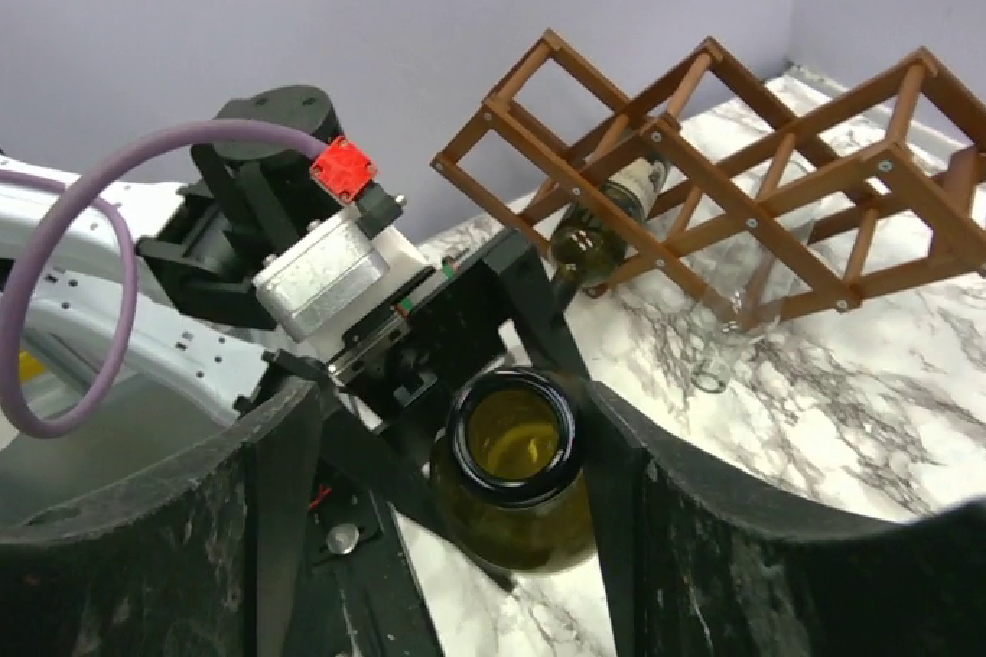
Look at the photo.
The axial distance from the jaws to the brown wooden wine rack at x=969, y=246 is 22.3 cm.
With respect to the fingers, the brown wooden wine rack is located on the right.
